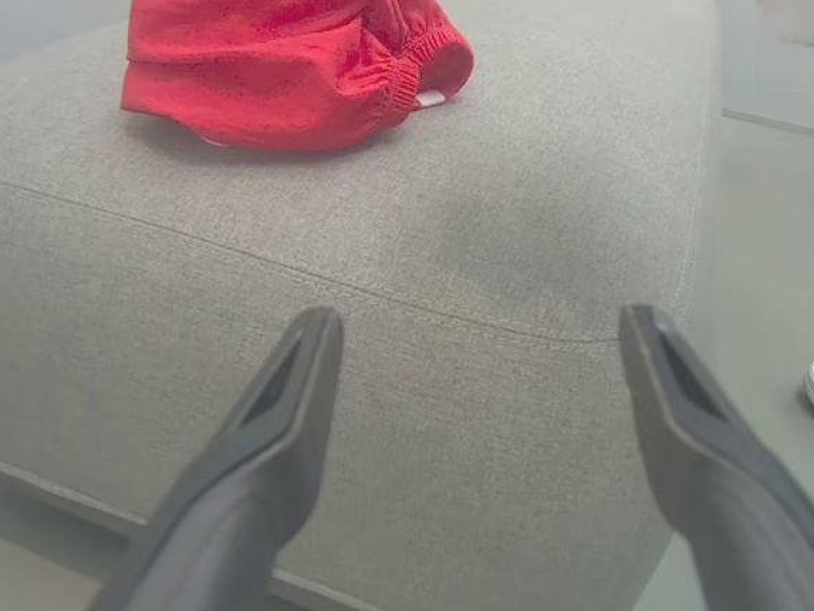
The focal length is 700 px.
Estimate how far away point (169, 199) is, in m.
0.36
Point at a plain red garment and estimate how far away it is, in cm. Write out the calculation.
Location: (293, 41)
Opposite edges: (131, 14), (469, 50)
Size in the image = sqrt((469 - 131)**2 + (50 - 14)**2) = 340 px
True size ~ 18.9 cm
Depth = focal length * true size / size in the image = 700 * 18.9 / 340 = 38.9 cm
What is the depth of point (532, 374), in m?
0.32
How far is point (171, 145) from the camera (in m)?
0.38
